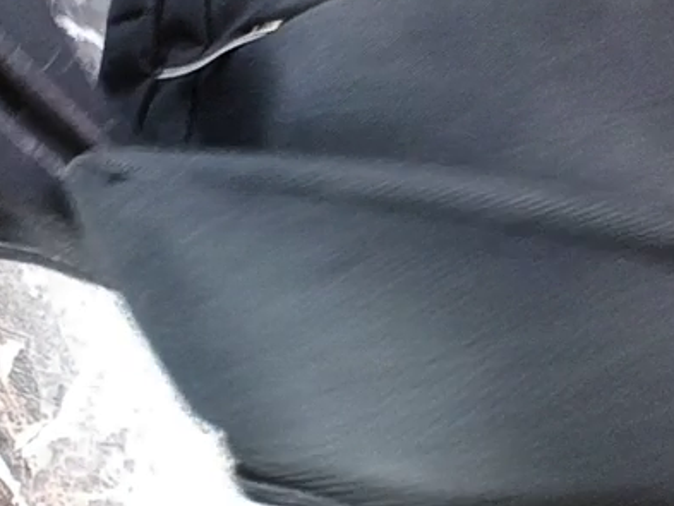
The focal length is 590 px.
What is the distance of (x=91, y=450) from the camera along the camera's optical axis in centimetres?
19.2

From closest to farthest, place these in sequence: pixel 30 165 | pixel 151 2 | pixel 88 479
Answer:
pixel 30 165
pixel 151 2
pixel 88 479

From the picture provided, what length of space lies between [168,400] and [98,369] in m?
0.032

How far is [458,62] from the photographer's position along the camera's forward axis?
12.2 cm

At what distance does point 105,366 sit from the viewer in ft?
0.648

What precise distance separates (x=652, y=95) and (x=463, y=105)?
0.040 m

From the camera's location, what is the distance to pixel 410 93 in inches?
4.84

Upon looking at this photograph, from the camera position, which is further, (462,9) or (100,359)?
(100,359)

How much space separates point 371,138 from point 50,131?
0.211 ft

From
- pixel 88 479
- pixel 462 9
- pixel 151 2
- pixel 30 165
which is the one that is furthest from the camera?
pixel 88 479

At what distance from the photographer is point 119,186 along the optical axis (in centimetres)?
8.6

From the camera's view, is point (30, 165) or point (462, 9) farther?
point (462, 9)

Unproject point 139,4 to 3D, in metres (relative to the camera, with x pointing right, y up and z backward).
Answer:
(-0.057, 0.071, -0.153)

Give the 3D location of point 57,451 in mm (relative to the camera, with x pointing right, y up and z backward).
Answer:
(-105, -74, -195)

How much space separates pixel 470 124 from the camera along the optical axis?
0.383 ft

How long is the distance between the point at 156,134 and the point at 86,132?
5.8 cm

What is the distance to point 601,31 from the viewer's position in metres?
0.114

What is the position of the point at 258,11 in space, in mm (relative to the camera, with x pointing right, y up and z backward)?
(-21, 63, -145)

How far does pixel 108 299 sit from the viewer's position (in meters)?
0.204

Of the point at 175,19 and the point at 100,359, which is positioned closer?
the point at 175,19

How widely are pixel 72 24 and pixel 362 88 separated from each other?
186 millimetres

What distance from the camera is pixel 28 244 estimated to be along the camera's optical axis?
106 mm

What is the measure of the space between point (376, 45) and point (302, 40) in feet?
0.063
